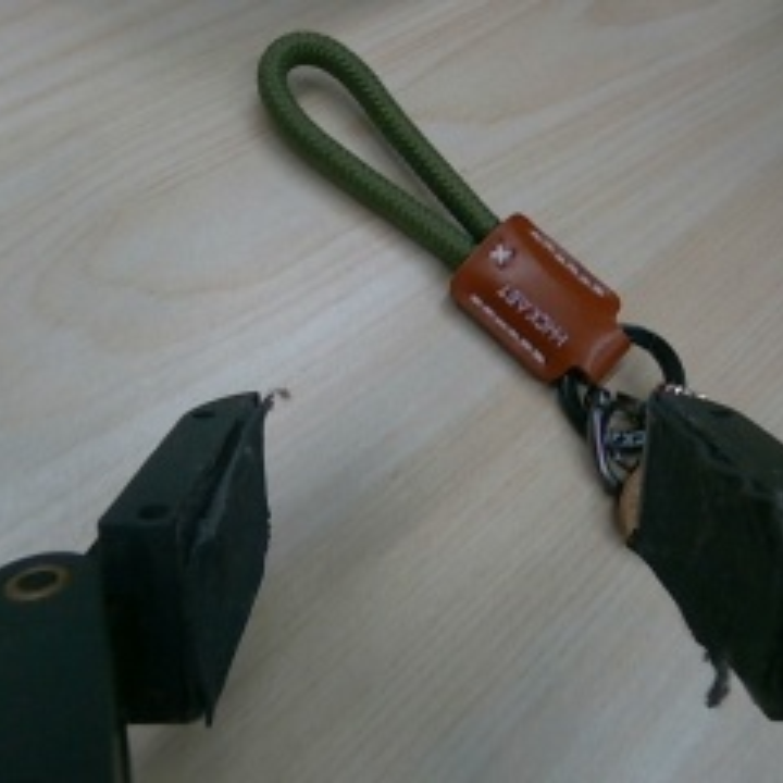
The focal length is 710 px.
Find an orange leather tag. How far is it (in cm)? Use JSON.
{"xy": [533, 301], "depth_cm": 15.0}
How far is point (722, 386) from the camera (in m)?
0.17
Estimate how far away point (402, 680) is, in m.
0.13
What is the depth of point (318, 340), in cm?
14.9
